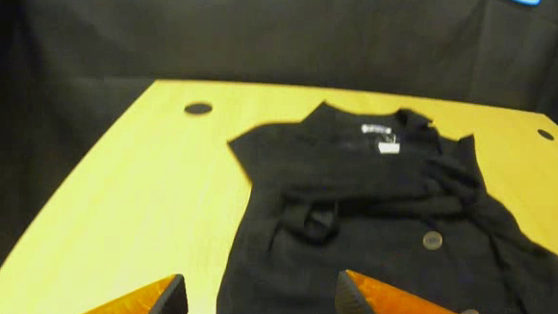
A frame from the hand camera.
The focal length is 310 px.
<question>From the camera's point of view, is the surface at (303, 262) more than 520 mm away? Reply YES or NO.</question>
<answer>NO</answer>
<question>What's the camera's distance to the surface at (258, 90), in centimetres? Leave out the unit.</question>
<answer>56.8</answer>
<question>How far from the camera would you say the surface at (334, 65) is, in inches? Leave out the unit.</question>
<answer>23.2</answer>
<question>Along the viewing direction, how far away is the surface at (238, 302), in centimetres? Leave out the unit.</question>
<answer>20.1</answer>
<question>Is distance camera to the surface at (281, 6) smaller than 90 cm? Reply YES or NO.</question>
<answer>YES</answer>
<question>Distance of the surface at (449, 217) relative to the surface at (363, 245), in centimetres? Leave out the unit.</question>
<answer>10.6</answer>
